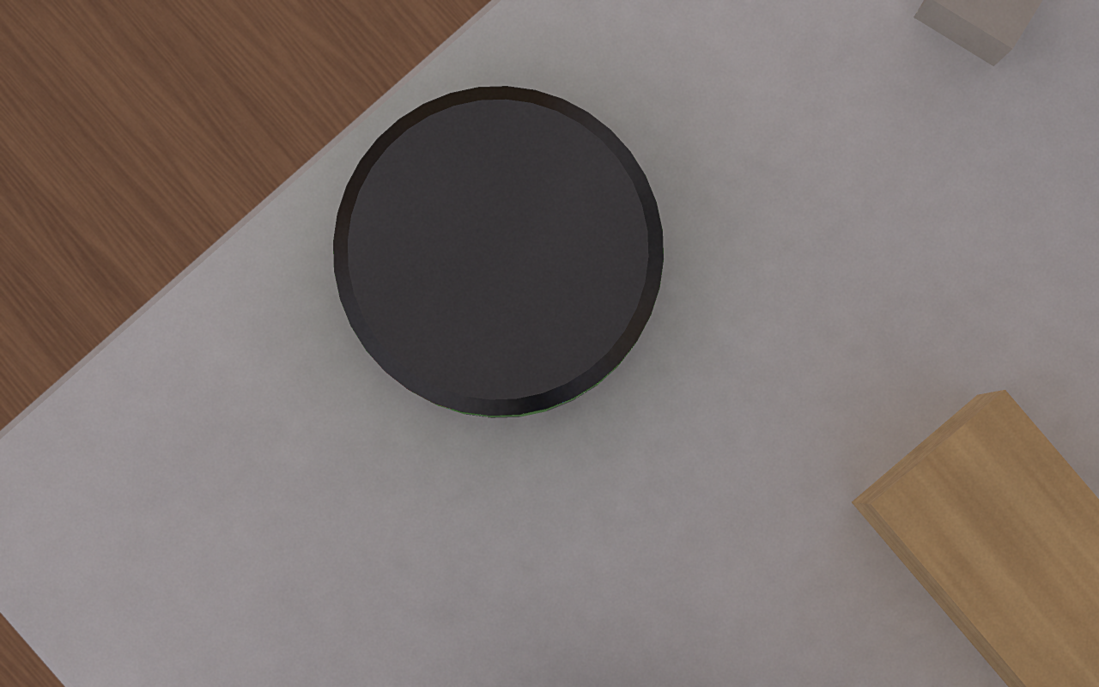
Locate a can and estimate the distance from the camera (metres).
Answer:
(498, 252), 0.731 metres

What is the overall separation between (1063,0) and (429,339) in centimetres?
19.6

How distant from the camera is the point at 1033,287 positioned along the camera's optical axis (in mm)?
765

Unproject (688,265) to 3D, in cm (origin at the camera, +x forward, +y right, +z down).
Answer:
(76.5, 3.7, -2.1)

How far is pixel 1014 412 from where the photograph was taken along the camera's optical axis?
0.716 m

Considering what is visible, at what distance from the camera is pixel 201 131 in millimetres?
1576

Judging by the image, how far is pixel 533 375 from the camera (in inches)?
28.70

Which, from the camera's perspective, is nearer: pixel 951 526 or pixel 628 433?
pixel 951 526

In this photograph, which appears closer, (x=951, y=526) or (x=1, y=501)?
(x=951, y=526)

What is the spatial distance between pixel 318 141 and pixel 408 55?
69 mm

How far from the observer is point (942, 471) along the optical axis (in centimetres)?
71.6

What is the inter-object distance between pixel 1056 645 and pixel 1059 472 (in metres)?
0.043

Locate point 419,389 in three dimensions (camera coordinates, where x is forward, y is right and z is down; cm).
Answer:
(73.2, -3.3, 1.2)

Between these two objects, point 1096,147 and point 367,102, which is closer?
point 1096,147

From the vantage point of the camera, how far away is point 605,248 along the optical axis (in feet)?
2.397

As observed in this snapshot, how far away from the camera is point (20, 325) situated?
1.571m

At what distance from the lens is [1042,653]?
2.341 ft

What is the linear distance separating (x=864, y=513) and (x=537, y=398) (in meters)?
0.095
